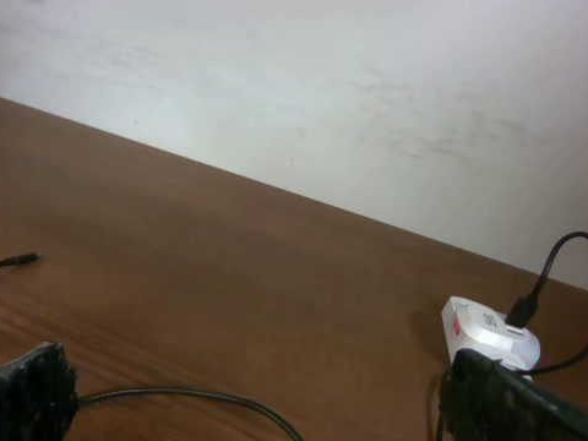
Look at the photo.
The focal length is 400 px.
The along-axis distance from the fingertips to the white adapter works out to 0.196 m.
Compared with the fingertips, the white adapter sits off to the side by 0.181 m to the right.
